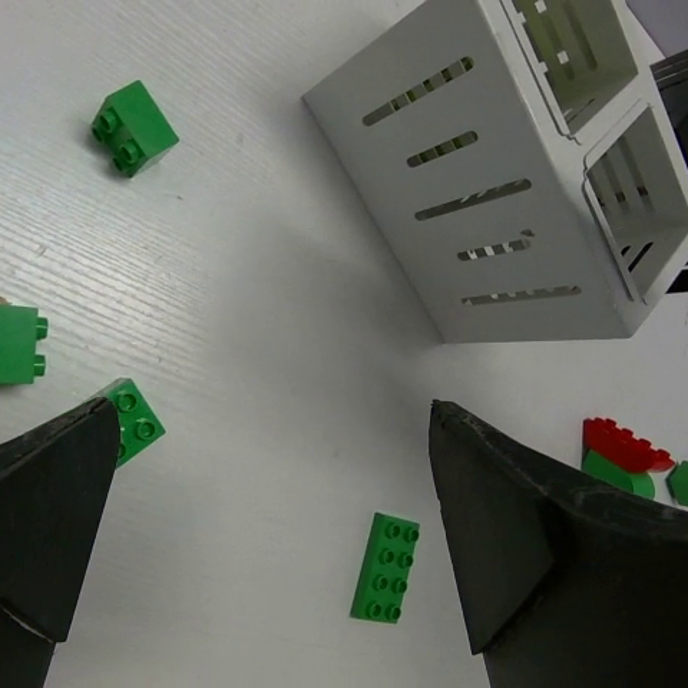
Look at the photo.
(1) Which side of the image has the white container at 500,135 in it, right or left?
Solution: right
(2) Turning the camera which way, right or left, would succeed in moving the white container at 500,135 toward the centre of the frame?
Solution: right
